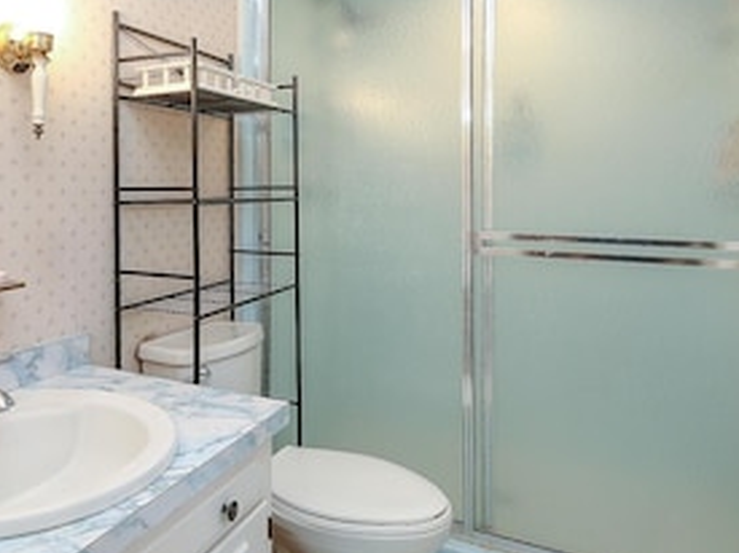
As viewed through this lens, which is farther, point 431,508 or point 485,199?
point 485,199

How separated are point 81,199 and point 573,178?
4.54 feet

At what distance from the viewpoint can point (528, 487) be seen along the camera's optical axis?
87.4 inches

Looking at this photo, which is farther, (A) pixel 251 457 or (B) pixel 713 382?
(B) pixel 713 382

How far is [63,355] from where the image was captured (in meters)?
1.49

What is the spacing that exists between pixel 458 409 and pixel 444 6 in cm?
127

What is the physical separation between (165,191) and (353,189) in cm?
71

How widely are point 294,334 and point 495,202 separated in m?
0.82

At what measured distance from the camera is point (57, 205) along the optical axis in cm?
149

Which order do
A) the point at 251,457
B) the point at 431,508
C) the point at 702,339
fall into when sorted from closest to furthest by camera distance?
the point at 251,457 → the point at 431,508 → the point at 702,339

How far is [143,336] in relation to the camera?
1807 mm

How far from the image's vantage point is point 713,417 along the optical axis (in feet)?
6.78

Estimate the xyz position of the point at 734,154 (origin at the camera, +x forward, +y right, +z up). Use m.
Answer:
(2.00, 0.91, 0.32)

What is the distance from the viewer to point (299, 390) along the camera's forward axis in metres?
2.35

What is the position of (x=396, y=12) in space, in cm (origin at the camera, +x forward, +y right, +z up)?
(225, 6, 86)

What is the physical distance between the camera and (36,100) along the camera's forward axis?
1.32 metres

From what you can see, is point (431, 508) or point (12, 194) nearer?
point (12, 194)

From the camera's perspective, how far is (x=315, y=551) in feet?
5.46

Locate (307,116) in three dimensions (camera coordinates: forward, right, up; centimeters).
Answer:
(236, -24, 56)

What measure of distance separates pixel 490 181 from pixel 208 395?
1.18 meters

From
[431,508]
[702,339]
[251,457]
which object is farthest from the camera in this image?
[702,339]

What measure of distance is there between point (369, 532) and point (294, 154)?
4.17 feet

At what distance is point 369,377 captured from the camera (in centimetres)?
235
